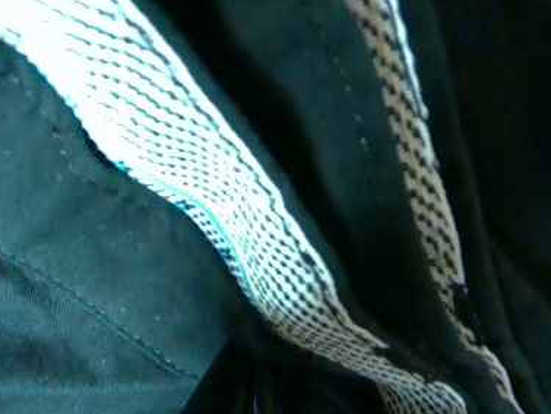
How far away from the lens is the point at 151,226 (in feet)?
0.31

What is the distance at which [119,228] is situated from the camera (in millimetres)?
96

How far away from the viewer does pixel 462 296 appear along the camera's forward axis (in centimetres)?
8.1

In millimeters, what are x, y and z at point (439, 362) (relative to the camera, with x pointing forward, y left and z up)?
(85, -29, -27)

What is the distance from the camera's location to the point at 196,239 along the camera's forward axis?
3.70 inches

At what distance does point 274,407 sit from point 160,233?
0.04 m

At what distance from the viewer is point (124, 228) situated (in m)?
0.10

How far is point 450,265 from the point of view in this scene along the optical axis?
80mm

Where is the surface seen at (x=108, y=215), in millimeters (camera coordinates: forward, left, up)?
(96, 34, -2)

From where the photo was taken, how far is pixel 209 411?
6.3 cm

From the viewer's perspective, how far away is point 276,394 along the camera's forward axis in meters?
0.07

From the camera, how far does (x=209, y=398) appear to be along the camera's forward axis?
0.07 metres

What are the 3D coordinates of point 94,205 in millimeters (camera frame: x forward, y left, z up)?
(95, 37, 0)
